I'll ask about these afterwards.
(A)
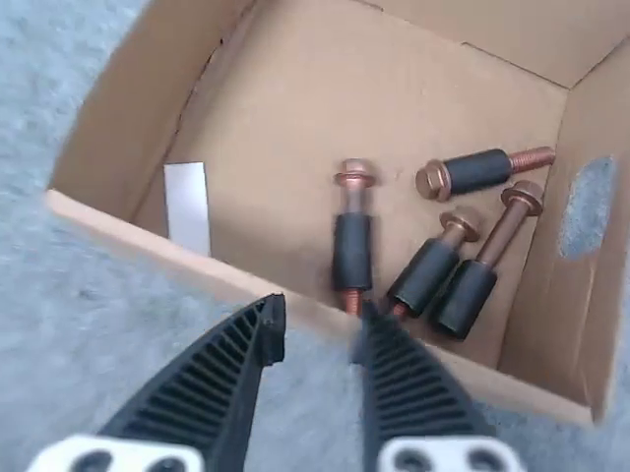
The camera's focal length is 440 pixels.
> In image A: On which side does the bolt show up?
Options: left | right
right
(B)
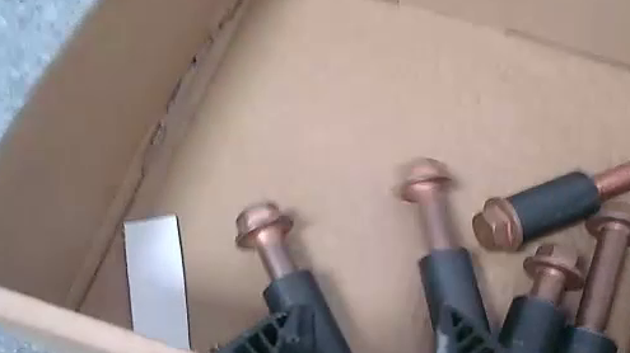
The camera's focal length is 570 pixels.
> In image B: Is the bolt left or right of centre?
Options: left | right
right
